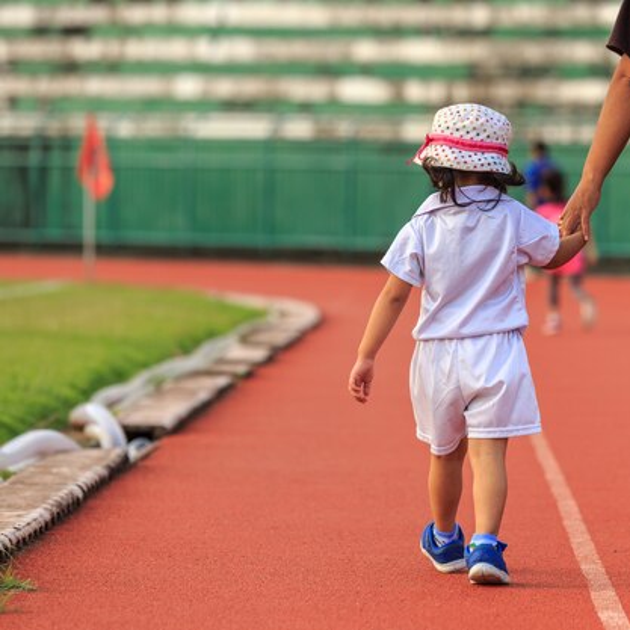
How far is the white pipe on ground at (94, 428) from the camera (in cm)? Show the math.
Opposite edges: (74, 407), (126, 447)
Physical size ≈ 33.5 cm
Apparent size = √((126 - 74)² + (447 - 407)²) = 66 px
Focal length ≈ 2110 px
Depth = focal length · physical size / apparent size = 2110 · 33.5 / 66 = 1071.0 cm
